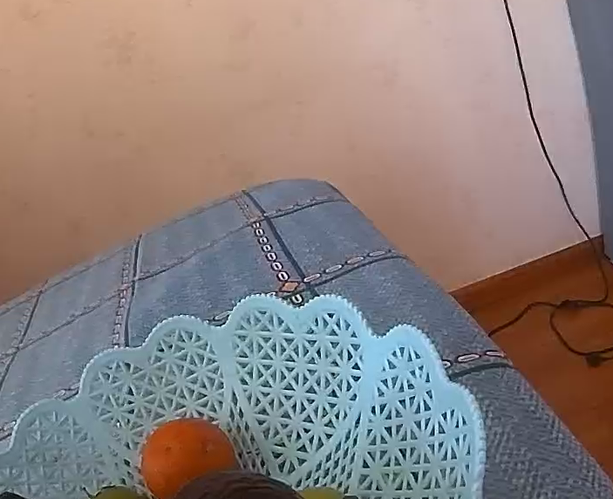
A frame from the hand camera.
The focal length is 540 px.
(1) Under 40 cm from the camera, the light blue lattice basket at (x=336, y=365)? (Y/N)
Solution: Y
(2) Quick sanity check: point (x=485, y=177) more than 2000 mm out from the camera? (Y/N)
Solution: N
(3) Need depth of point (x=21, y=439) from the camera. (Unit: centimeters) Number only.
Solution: 20.6
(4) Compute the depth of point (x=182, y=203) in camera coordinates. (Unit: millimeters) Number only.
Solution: 1213
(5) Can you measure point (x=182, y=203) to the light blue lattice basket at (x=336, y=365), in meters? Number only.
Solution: 1.060
